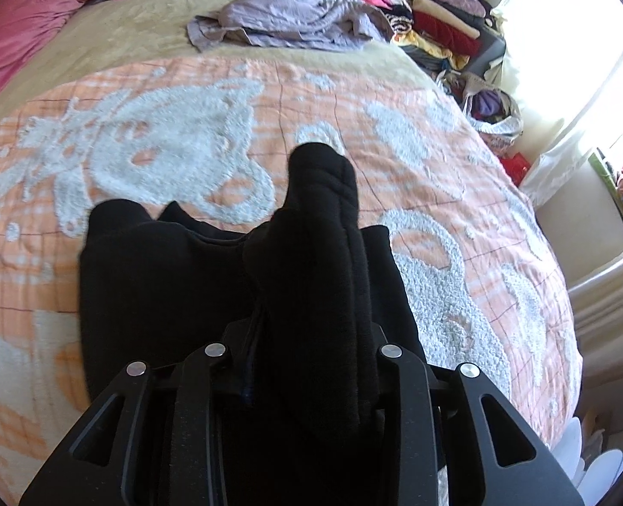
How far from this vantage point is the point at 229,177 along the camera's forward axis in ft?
0.74

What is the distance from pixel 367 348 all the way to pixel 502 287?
11.00 inches

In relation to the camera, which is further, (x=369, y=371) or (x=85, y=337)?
(x=85, y=337)

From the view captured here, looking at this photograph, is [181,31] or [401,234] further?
[181,31]

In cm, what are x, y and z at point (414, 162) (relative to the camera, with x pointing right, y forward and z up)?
(13.6, 31.2, 11.6)

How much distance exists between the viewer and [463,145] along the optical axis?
38.9 cm

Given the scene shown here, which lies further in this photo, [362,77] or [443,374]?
[362,77]

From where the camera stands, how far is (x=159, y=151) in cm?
21.3

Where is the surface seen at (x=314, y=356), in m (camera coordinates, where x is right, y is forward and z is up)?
(0.001, 0.079, -0.033)

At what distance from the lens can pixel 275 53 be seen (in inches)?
14.84

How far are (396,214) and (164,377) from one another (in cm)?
24.7

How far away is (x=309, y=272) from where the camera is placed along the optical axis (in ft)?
0.29

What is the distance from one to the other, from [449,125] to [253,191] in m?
0.41

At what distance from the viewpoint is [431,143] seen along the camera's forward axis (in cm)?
35.4

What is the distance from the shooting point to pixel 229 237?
183 millimetres

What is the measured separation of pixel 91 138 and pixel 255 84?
22.1 centimetres

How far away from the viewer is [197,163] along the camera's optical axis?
0.22m

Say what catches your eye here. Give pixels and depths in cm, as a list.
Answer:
- garment (315, 273): 8.7 cm
- quilt (173, 145): 22.1 cm
